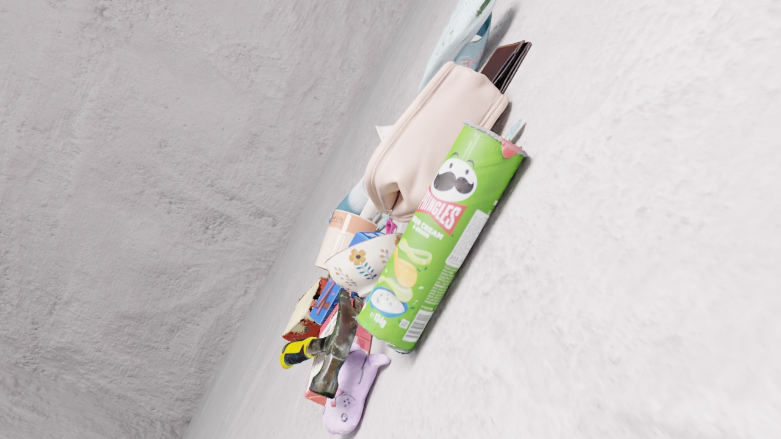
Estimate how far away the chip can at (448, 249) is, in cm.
57.0
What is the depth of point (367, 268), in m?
0.72
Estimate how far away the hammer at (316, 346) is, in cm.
76.4
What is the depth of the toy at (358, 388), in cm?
65.5
